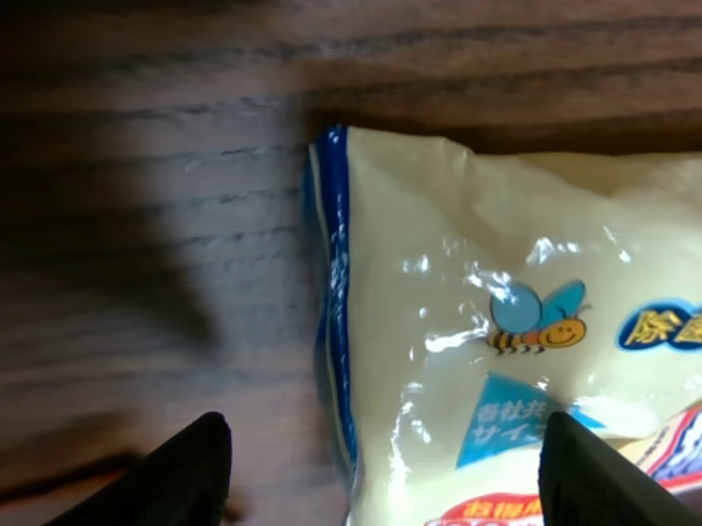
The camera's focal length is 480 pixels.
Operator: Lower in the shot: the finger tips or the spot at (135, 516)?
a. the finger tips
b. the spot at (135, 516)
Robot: b.
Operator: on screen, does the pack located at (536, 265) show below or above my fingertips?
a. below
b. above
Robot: b.
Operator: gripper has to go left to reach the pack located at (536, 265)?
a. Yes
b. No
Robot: b.
